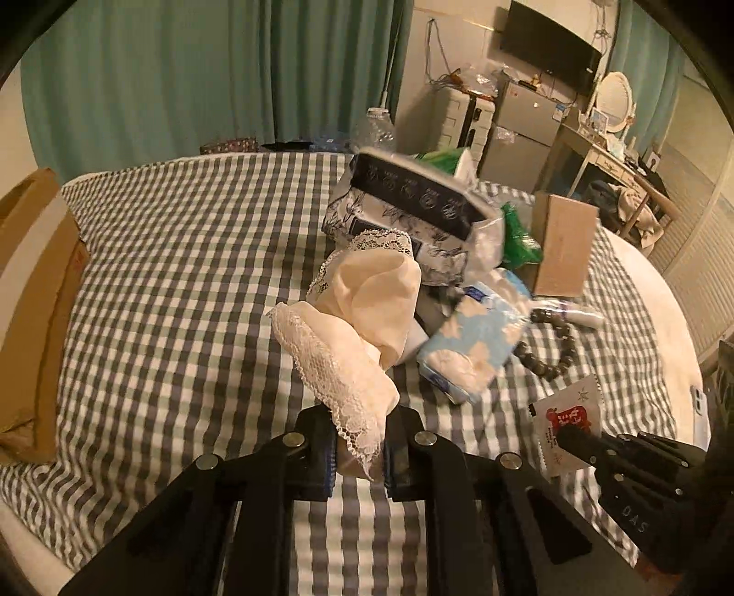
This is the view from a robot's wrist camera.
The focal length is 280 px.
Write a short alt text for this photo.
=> A black gripper holds a cream, lace-edged cloth over a checked surface scattered with household items.
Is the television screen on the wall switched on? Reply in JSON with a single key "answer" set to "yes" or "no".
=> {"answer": "no"}
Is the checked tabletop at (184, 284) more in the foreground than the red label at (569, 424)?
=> nope
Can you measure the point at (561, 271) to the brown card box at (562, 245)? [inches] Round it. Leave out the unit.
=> 1
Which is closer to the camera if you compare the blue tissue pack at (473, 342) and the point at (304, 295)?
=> blue tissue pack at (473, 342)
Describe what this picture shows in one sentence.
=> In a room with green curtains, a two-jawed gripper holds up a pale lace-trimmed cloth above a black-and-white checked cover, with packets, a beaded bracelet and cardboard boxes lying around it.
